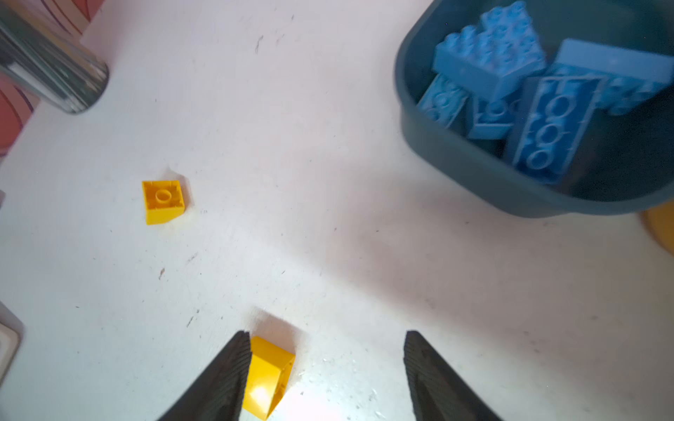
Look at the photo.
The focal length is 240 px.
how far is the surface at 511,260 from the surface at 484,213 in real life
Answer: Around 4 cm.
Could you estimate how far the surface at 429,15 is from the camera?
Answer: Around 16 cm.
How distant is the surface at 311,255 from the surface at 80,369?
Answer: Around 25 cm.
